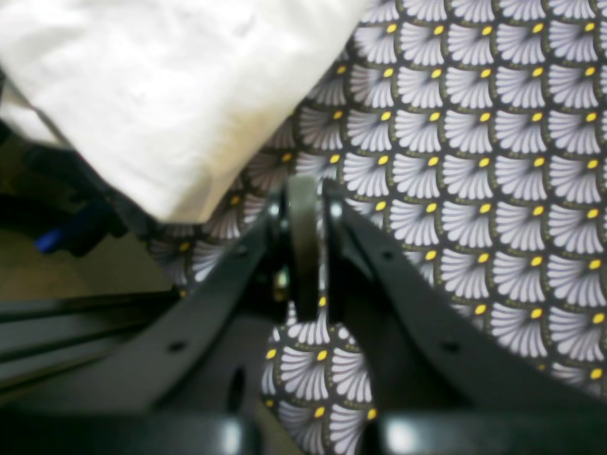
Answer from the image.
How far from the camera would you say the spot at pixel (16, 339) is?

22.8 cm

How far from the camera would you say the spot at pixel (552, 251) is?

17.9 cm

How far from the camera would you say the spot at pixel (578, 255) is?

17.7 cm

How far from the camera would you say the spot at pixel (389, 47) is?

20.5 cm

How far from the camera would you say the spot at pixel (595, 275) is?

17.4 cm

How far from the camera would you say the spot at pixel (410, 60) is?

20.3 cm

